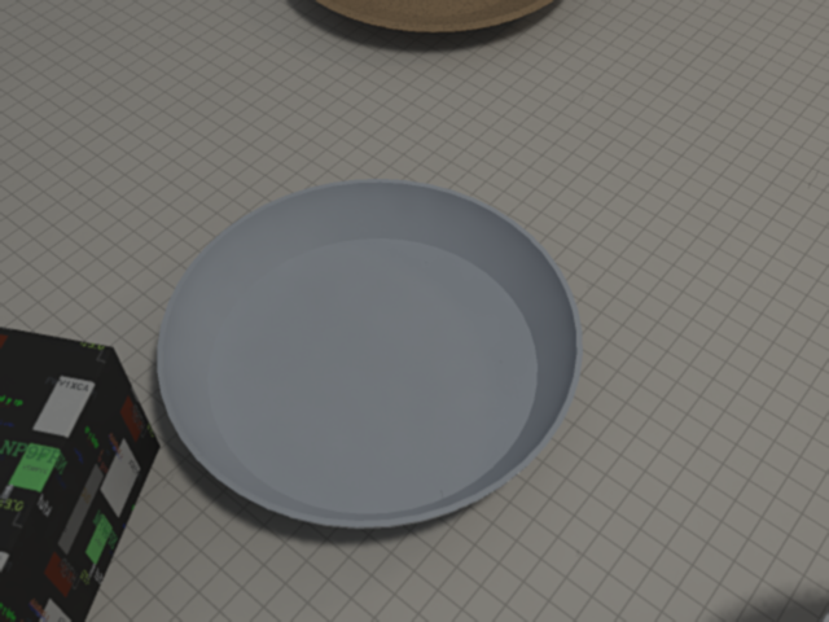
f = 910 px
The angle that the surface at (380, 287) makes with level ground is 0 degrees.
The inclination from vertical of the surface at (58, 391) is 90 degrees.
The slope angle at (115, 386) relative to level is 90 degrees.
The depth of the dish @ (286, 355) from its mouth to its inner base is 20 millimetres.
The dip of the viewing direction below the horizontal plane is 53 degrees.
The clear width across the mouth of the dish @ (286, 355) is 140 millimetres.
